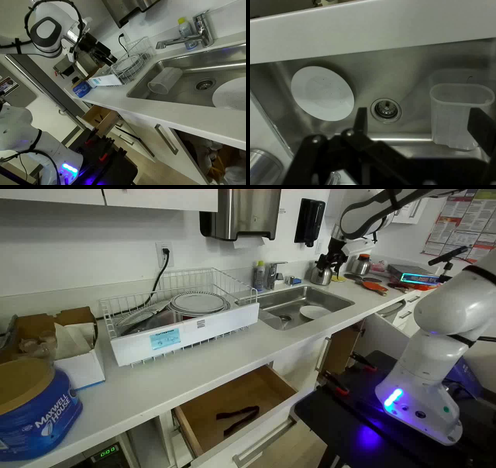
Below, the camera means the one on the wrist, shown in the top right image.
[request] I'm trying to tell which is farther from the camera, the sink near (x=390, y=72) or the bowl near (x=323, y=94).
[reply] the bowl
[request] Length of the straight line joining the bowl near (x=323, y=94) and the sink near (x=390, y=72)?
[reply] About 11 inches.
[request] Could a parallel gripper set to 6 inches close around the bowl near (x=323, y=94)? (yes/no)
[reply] No.
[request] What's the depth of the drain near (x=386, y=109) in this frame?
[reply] I'd estimate 27 inches.
